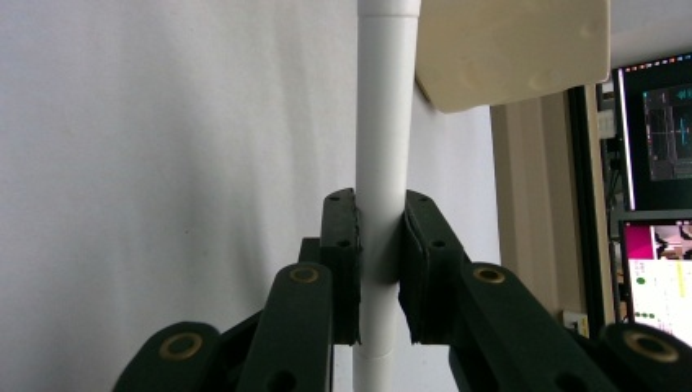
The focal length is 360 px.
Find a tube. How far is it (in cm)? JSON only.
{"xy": [384, 147], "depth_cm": 8.3}
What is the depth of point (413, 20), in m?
0.07
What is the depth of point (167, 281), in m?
0.10
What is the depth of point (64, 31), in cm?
8.2
